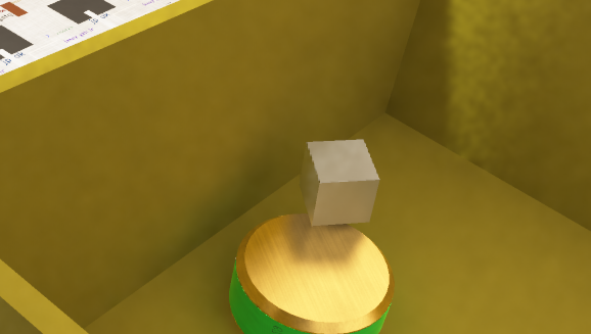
the block near 338,182 z distance from camera: 0.446 meters
depth of the can near 310,290: 0.429 meters
the point at 266,153/the point at 103,146 farther from lens: the point at 266,153
